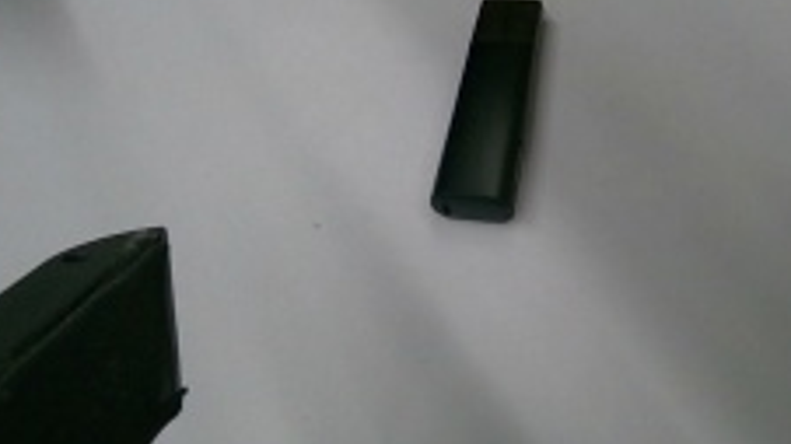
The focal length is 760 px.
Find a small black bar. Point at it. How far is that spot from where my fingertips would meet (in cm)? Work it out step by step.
Where the fingertips would meet: pixel (524, 240), depth ≈ 11.2 cm
Small black bar: pixel (477, 176), depth ≈ 16.8 cm
Forward = object depth − fingertip depth = 16.8 − 11.2 = 5.6 cm
Right of the fingertips ≈ -0.6 cm
Down from the fingertips ≈ -1.1 cm
Distance = √(forward² + right² + down²) = √(5.6² + (-0.6)² + (-1.1)²) = 5.7 cm
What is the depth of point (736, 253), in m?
0.161
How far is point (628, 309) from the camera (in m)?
0.157
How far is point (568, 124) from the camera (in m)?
0.183
